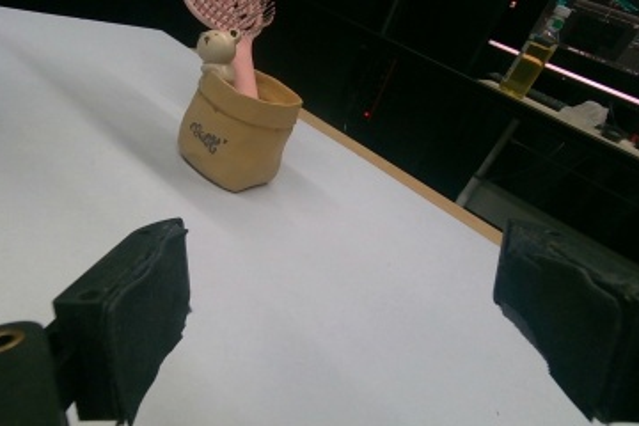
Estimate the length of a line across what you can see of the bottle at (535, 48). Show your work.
Real size ≈ 7.9 cm
Edges: (525, 42), (549, 58)
Apparent size = √((549 − 525)² + (58 − 42)²) = 29 px
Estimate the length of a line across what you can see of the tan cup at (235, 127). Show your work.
Real size ≈ 7.8 cm
Edges: (186, 110), (283, 145)
Apparent size = √((283 − 186)² + (145 − 110)²) = 103 px
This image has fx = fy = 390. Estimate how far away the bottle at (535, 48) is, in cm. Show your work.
Depth = focal length × real size / apparent size = 390 × 7.9 / 29 = 106.2 cm
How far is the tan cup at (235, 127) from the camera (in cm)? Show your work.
Depth = focal length × real size / apparent size = 390 × 7.8 / 103 = 29.5 cm
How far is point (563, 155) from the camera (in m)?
1.478
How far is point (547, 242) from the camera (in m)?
0.079
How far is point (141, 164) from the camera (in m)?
0.288
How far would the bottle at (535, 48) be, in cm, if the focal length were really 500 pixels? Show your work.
Depth = focal length × real size / apparent size = 500 × 7.9 / 29 = 136.2 cm
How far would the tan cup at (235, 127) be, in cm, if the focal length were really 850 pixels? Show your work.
Depth = focal length × real size / apparent size = 850 × 7.8 / 103 = 64.4 cm
